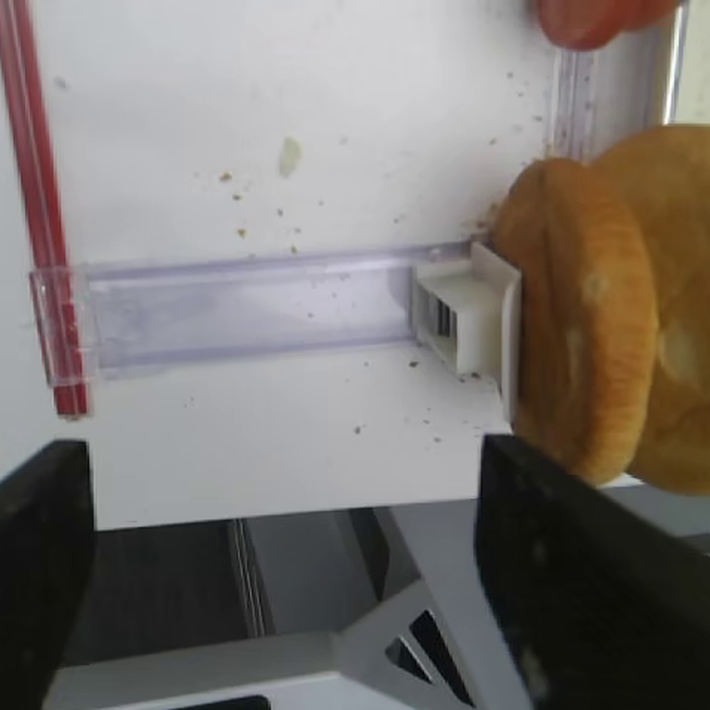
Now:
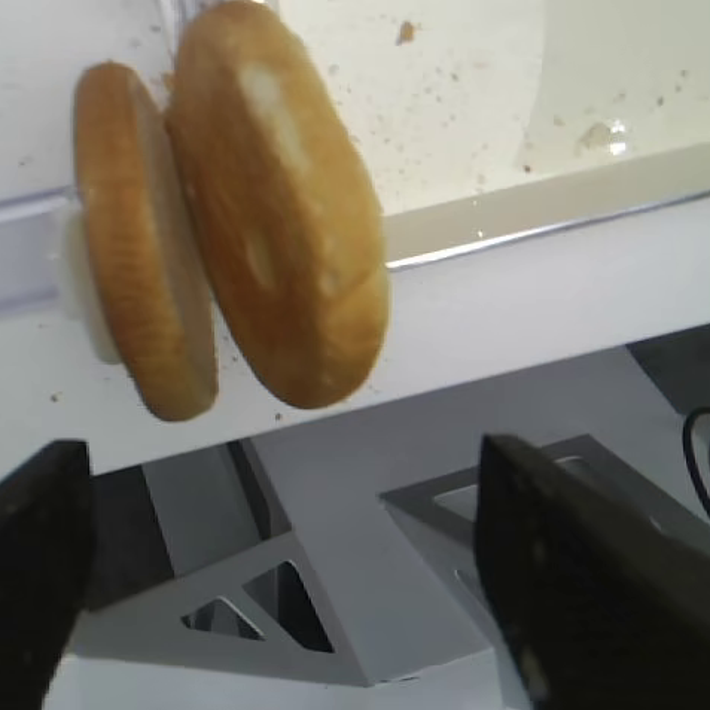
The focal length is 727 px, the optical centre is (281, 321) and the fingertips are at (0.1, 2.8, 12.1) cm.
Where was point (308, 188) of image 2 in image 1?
out of view
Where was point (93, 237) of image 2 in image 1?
[605, 321]
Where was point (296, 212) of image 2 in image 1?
out of view
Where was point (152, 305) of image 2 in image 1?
[640, 392]
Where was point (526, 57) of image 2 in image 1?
out of view
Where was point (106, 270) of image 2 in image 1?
[614, 354]
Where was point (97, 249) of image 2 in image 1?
[609, 334]
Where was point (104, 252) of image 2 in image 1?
[616, 339]
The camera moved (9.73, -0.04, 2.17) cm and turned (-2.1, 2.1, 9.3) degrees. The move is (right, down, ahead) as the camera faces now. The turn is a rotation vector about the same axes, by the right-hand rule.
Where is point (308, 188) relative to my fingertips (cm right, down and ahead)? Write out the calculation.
In image 1: out of view, so can't triangulate
Estimated depth ≈ 13.5 cm
Right of the camera = (x - centre x) × depth / focal length = (308 - 281) × 13.5 / 727 = 0.5 cm
Down from the camera = (y - centre y) × depth / focal length = (188 - 321) × 13.5 / 727 = -2.5 cm
From the fingertips = (right, down, depth) - fingertips = (0.5, -2.5, 13.5) - (0.1, 2.8, 12.1) = (0.4, -5.3, 1.4) cm
Between the fingers? no
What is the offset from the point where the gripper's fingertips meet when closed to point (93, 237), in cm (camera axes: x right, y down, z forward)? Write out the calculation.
In image 1: (605, 321)
Lens distortion: small
Without the rotation = (605, 321) rotated by (2.1, -2.1, -9.3) degrees = (568, 245)
Parallax in x = 568 - 93 = 475 px
Pixels from centre = 568 - 281 = 287 px
Depth = (focal length × move right - pixels from centre × move ahead) / parallax = (727 × 9.73 - 287 × 2.17) / 475 = (7073.71 - 622.79) / 475 = 6450.92 / 475 = 13.6 cm
Right of the camera = (x - centre x) × depth / focal length = (93 - 281) × 13.6 / 727 = -3.5 cm
Down from the camera = (y - centre y) × depth / focal length = (237 - 321) × 13.6 / 727 = -1.6 cm
From the fingertips = (right, down, depth) - fingertips = (-3.5, -1.6, 13.6) - (0.1, 2.8, 12.1) = (-3.6, -4.4, 1.5) cm
Between the fingers? no
